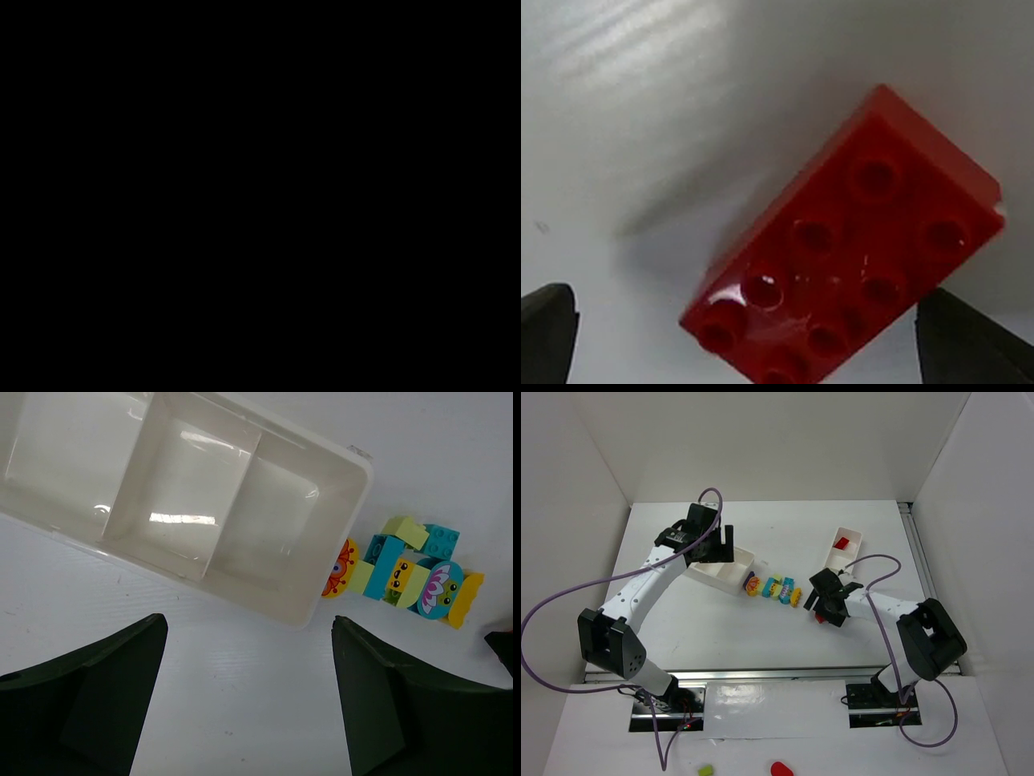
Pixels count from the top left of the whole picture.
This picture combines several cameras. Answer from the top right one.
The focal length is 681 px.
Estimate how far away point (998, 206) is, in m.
0.126
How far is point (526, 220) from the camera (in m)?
0.165
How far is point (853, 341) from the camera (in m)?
0.130
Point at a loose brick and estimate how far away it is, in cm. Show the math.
Location: (844, 244)
Edges: (779, 199), (902, 312)
Apparent size = √((902 - 779)² + (312 - 199)²) = 167 px
Actual size ≈ 3.1 cm
Depth = focal length × actual size / apparent size = 681 × 3.1 / 167 = 12.6 cm
